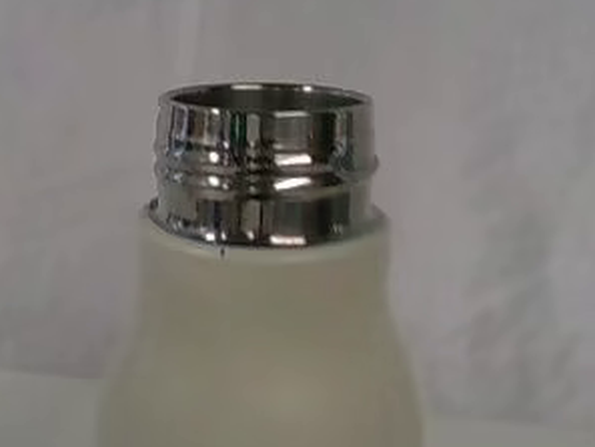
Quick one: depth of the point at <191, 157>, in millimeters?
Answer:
132 mm
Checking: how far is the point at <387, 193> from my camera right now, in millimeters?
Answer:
515 mm
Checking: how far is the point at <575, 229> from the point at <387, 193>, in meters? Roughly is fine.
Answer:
0.12 m
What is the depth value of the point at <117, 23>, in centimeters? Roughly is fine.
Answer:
50 cm
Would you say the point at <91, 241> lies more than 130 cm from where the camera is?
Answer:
no
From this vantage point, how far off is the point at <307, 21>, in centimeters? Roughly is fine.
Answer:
49 cm
